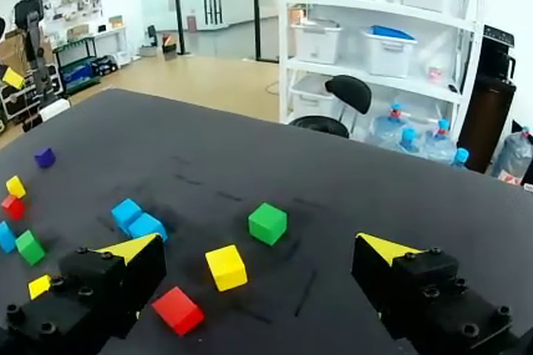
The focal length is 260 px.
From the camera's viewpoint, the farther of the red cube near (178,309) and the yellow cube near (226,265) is the yellow cube.
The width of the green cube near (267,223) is four centimetres.
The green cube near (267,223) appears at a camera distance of twenty-six centimetres.
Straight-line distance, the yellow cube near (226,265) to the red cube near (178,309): six centimetres.
